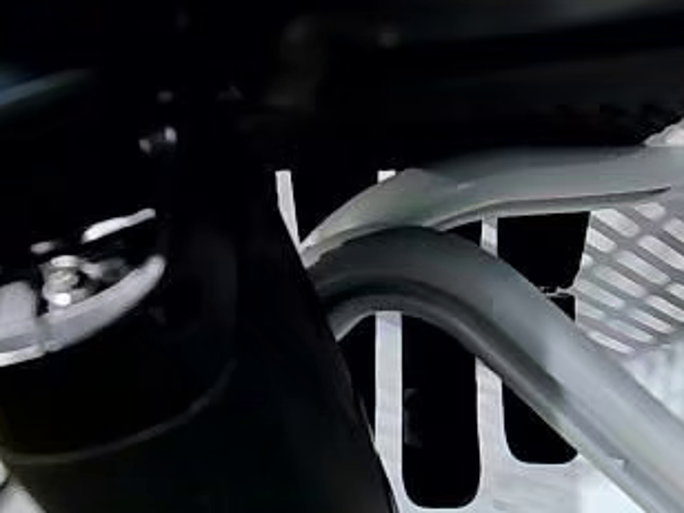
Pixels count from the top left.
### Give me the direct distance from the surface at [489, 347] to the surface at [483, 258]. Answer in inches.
0.4 inches

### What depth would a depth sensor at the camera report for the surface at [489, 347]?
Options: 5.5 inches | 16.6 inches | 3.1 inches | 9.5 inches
3.1 inches

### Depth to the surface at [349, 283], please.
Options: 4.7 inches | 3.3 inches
3.3 inches

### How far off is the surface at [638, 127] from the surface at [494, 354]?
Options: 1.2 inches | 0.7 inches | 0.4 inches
1.2 inches

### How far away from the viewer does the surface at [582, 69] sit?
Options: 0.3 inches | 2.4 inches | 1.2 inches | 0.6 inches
2.4 inches

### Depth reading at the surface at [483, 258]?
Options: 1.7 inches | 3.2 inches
3.2 inches

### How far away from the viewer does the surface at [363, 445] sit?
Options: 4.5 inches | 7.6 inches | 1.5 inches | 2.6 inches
2.6 inches

